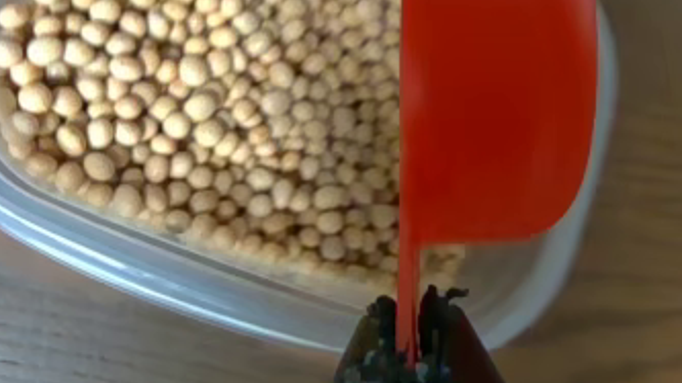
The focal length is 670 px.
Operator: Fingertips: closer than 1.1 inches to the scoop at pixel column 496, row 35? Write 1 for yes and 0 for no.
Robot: 0
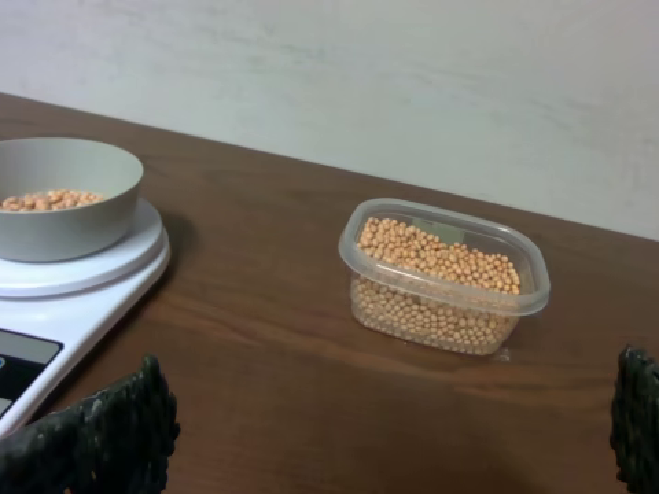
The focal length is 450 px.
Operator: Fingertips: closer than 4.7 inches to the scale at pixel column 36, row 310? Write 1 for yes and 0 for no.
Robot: 0
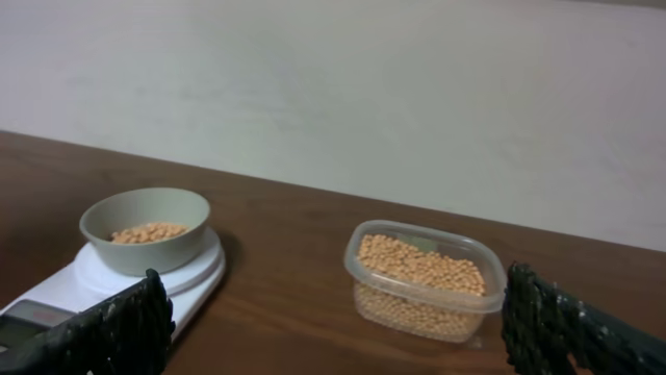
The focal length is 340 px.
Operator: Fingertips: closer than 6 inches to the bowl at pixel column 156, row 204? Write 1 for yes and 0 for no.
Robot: 0
